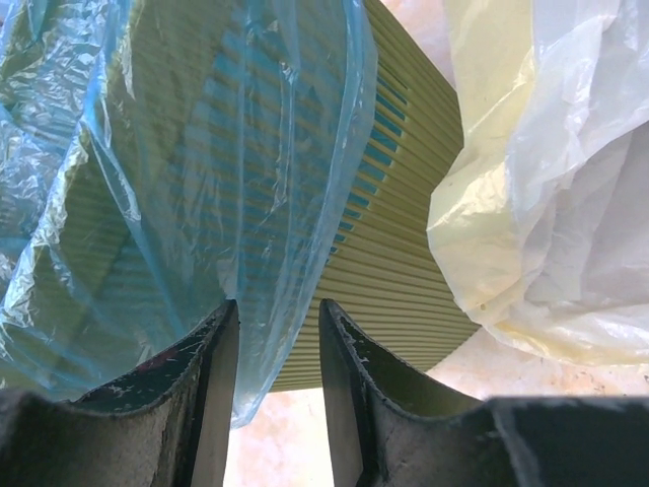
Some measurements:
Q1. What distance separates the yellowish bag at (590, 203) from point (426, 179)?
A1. 2.6 in

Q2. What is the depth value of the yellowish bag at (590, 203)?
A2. 7.2 in

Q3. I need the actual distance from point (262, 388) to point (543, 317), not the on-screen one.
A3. 7.0 in

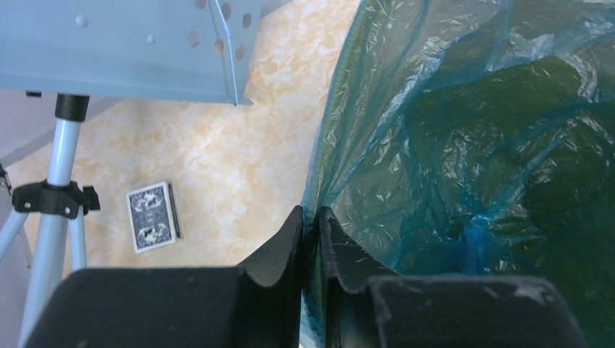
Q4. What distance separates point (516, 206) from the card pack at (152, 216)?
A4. 17.5 in

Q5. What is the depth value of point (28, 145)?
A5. 20.5 in

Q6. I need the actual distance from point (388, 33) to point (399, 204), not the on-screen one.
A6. 4.4 in

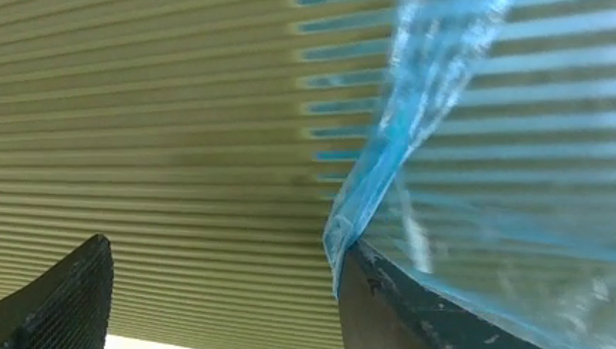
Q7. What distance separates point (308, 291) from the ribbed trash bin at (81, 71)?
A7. 3.2 in

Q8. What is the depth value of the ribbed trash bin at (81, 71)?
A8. 5.9 in

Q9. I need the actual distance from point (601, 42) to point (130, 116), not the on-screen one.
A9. 4.0 in

